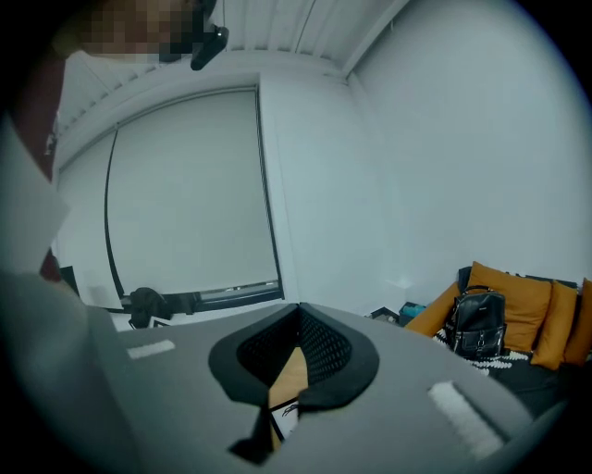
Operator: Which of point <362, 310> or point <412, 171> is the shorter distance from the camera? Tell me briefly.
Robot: Point <412, 171>, by the look of it.
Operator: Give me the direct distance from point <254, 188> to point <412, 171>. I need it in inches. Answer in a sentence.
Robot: My estimate is 50.6 inches.
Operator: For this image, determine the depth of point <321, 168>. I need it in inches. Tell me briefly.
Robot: 39.9 inches.
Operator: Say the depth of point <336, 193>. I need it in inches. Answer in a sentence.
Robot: It's about 41.3 inches away.
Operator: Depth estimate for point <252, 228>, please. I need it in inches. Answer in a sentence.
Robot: The camera is 43.1 inches from point <252, 228>.
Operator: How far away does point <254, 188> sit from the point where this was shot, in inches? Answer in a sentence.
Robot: It's about 42.9 inches away.
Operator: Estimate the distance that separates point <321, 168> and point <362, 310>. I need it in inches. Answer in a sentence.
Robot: My estimate is 51.9 inches.
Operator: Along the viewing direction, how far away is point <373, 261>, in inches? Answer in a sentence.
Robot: It's 45.9 inches away.
